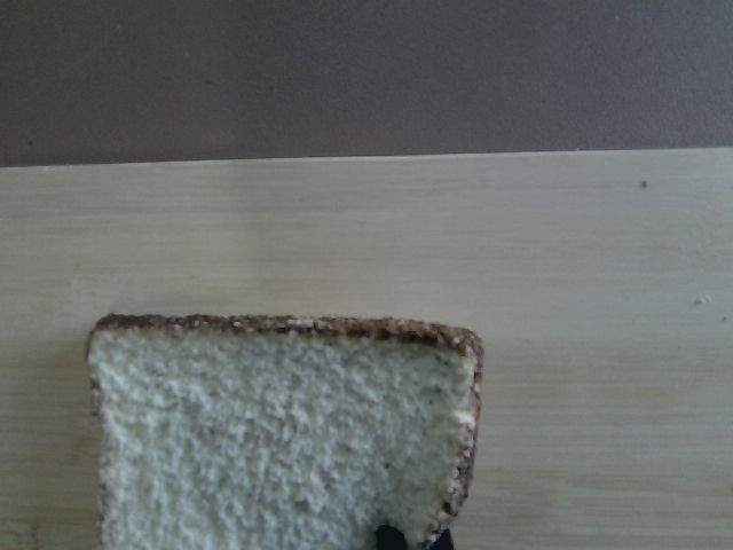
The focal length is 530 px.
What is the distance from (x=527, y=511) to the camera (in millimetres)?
156

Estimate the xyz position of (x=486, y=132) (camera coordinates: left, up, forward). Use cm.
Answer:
(-3.8, 4.5, 17.0)

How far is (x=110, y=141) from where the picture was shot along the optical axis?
17.8 cm

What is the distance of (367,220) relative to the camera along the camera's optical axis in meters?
0.16

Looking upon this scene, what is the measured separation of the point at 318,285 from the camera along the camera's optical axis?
0.522 ft

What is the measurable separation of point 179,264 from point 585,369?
12.5 cm

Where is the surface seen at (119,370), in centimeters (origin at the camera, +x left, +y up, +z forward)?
(5.6, -2.2, 12.0)

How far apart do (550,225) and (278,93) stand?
9.6cm

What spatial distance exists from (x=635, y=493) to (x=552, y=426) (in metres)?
0.03

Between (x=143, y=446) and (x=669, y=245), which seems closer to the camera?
(x=143, y=446)

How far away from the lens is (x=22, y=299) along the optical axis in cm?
16.4

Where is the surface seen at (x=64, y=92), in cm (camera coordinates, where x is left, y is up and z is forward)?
(10.3, 6.1, 17.9)

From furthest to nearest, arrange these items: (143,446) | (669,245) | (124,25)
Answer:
(124,25)
(669,245)
(143,446)

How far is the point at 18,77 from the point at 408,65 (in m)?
0.13

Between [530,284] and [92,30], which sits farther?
[92,30]

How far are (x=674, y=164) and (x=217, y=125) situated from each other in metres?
0.14

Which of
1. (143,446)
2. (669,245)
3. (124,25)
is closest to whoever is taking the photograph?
(143,446)

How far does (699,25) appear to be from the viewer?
166mm

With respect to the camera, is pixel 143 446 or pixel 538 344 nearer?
pixel 143 446

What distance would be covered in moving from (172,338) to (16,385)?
0.267 feet

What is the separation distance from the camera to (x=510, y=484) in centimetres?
15.6

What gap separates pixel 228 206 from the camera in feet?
0.53

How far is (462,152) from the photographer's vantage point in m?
0.17
